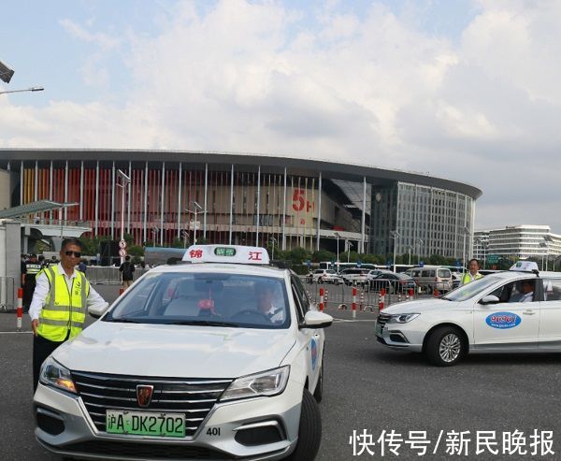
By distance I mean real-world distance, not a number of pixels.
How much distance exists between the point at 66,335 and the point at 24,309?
13.5 m

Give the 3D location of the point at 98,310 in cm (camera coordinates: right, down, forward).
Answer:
(-159, 70, 589)

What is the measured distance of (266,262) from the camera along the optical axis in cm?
831

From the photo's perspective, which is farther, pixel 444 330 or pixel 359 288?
pixel 359 288

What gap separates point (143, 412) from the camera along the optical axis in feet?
13.6

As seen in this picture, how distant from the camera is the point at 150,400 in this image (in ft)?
13.7

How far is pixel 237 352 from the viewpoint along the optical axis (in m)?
4.60

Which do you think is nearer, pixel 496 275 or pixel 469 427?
pixel 469 427

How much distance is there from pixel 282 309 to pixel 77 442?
207 cm

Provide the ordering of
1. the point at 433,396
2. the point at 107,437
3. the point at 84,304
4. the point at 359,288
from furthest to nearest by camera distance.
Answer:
the point at 359,288, the point at 433,396, the point at 84,304, the point at 107,437

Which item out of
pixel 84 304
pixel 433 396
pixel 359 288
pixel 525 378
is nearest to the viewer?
pixel 84 304

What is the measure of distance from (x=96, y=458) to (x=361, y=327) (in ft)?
43.2

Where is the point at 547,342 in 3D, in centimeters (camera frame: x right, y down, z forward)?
(425, 179, 1071)

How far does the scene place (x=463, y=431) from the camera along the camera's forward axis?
6387 mm

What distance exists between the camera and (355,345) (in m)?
13.0

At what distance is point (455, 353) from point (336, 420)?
446 centimetres

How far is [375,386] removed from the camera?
8.62 meters

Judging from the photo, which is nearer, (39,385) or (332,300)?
(39,385)

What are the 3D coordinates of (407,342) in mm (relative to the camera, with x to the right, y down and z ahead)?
(1978, 1752, 10500)

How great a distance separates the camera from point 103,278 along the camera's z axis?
159ft

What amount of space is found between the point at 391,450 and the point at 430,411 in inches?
63.9

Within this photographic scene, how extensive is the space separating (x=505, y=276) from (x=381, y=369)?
273 centimetres

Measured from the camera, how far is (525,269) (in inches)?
462
